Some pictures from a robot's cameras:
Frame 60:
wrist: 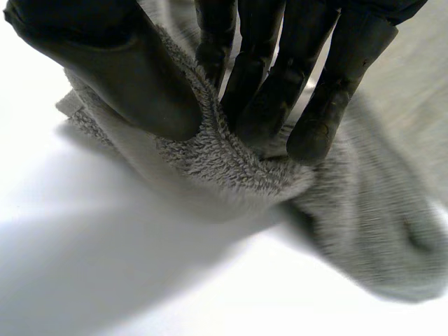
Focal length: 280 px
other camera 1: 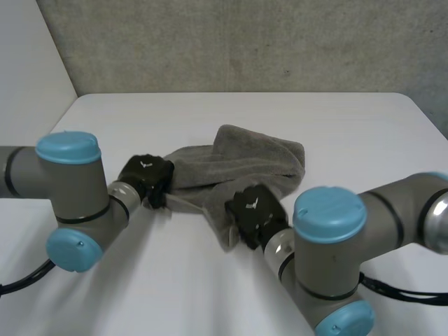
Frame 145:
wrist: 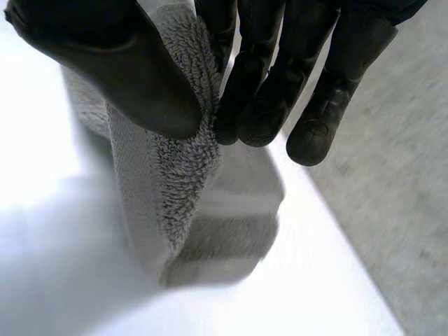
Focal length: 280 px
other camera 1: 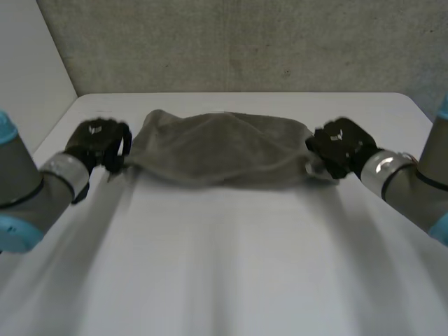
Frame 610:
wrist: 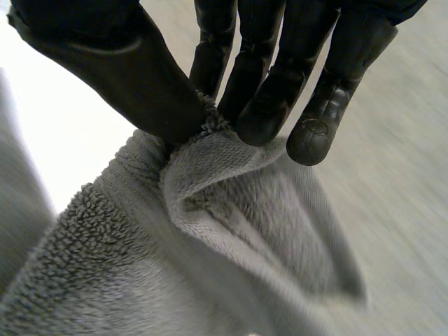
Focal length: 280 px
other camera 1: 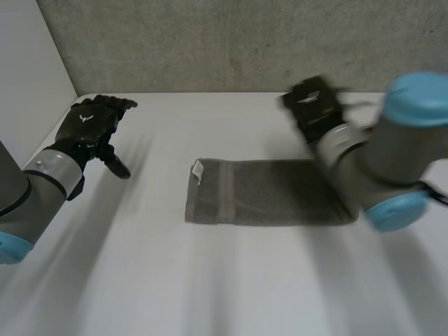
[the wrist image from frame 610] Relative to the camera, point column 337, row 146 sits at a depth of 54.1 centimetres.
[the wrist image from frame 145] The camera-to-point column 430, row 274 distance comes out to 48.3 centimetres.
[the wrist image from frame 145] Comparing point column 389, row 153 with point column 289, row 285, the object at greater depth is point column 389, row 153.
